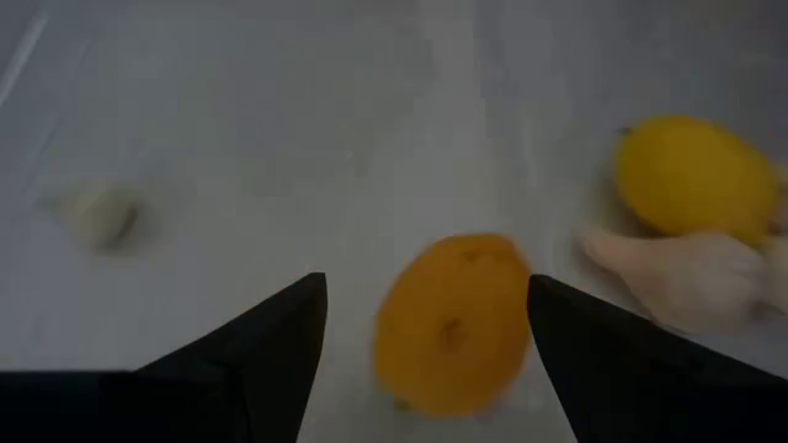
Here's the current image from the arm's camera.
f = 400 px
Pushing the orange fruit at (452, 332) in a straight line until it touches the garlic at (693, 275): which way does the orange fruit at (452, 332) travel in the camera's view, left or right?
right

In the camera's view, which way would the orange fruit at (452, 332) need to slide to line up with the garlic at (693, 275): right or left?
right

